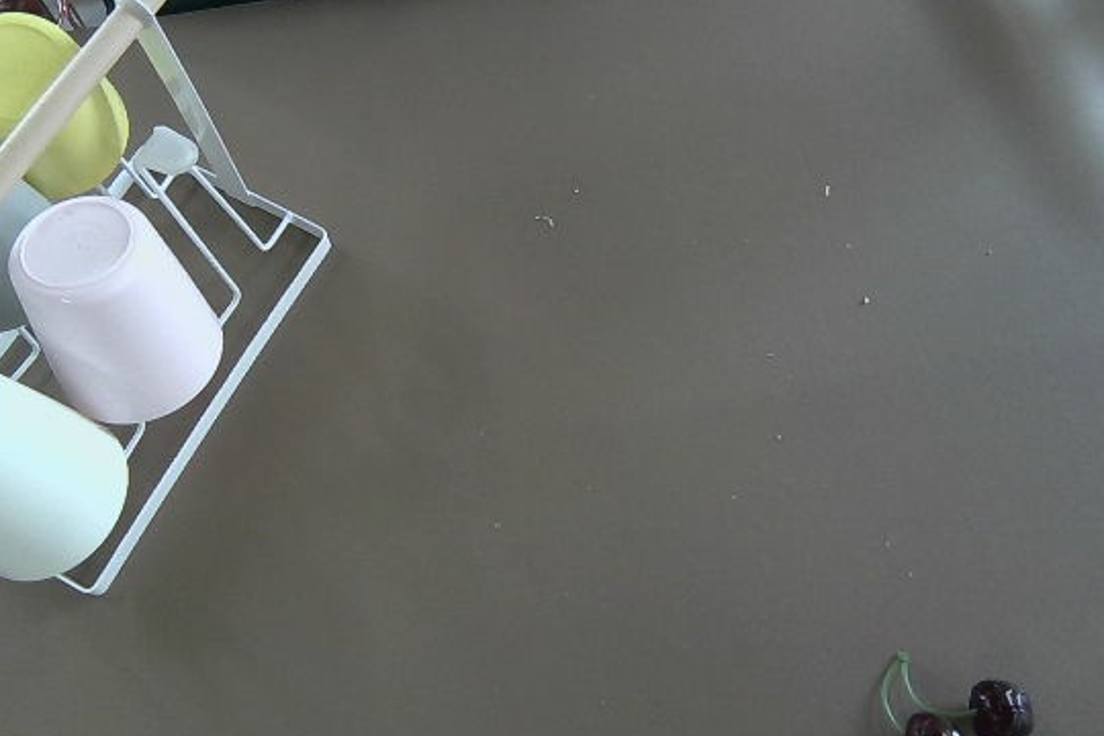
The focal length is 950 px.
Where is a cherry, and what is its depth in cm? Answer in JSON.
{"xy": [1004, 714], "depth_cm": 42.6}
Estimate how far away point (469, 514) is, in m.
0.49
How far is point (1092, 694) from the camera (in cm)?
45.0
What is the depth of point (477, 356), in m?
0.53
